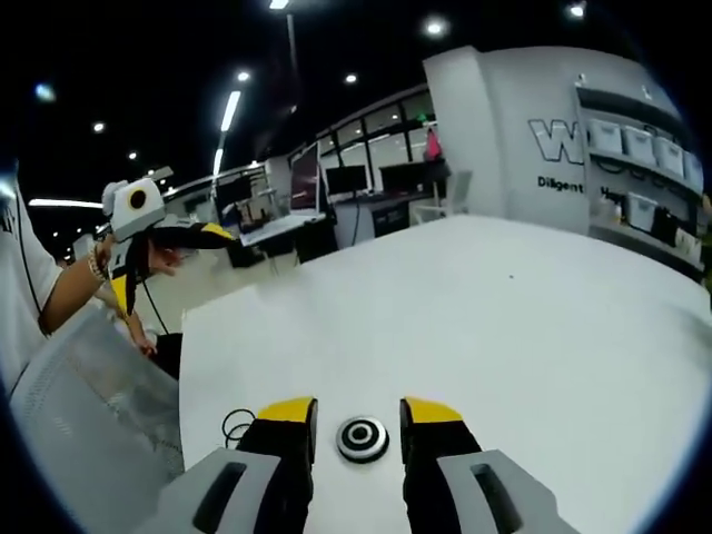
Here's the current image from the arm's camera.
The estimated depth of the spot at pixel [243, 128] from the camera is 123.2in.
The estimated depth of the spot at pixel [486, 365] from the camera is 8.9in.
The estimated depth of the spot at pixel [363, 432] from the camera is 6.4in.
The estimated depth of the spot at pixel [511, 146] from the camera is 61.5in.
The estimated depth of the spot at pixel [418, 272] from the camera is 19.1in.
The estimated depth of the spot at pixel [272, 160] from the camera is 187.1in.
